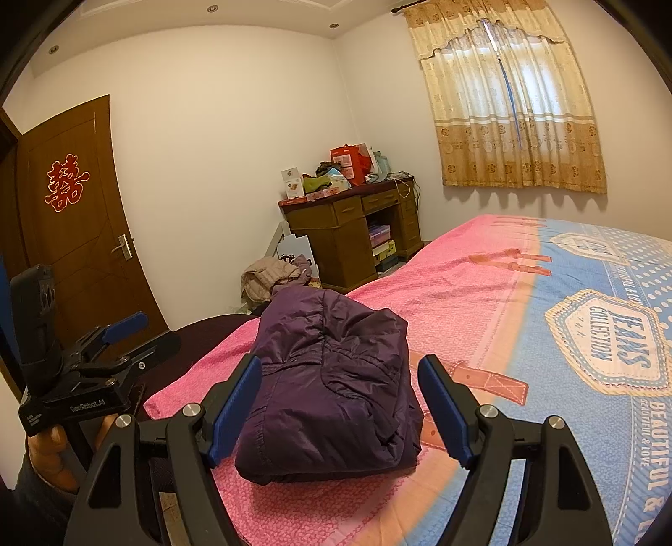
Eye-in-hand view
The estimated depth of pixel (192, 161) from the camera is 131.1 cm.
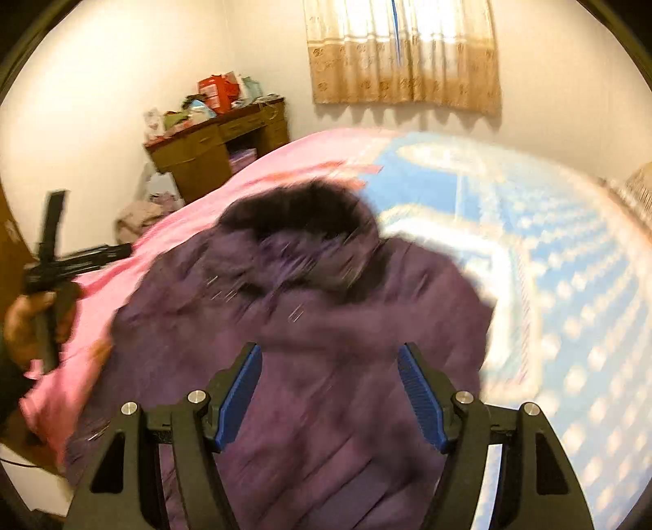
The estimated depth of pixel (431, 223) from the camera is 37.9 cm.
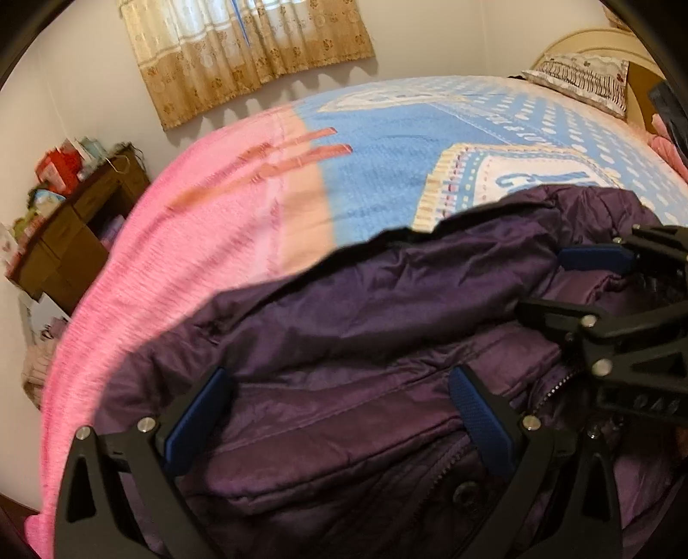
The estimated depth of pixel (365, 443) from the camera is 8.5 cm.
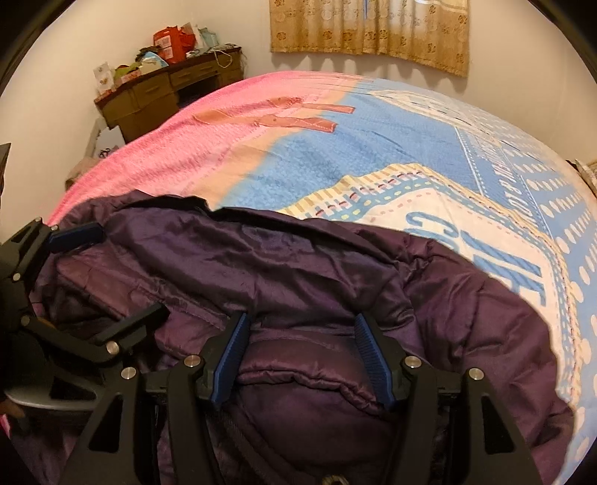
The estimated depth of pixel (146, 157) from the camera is 27.2 cm.
